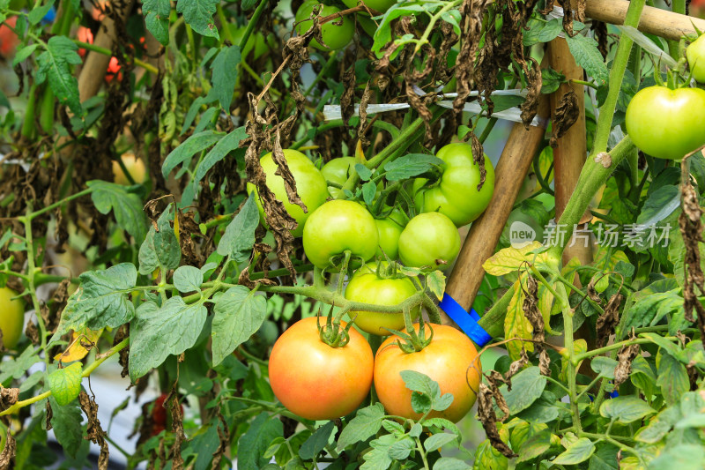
Question: Estimate the camera's range to the orange ripening tomato seen at (320, 372).
a. 13.7 inches
b. 51.6 inches
c. 26.6 inches
d. 100.2 inches
Answer: c. 26.6 inches

Question: Depth of the bamboo stake seen at (494, 212) from the viewer?
a. 29.7 inches
b. 130.1 inches
c. 62.1 inches
d. 14.2 inches
Answer: a. 29.7 inches

Question: Tell me if the ripe tomato seen at (434, 366) is nearer to the camera than 50 inches.
a. Yes
b. No
Answer: a. Yes

Question: camera distance: pixel (397, 402) less than pixel (63, 65)?
a. Yes
b. No
Answer: a. Yes

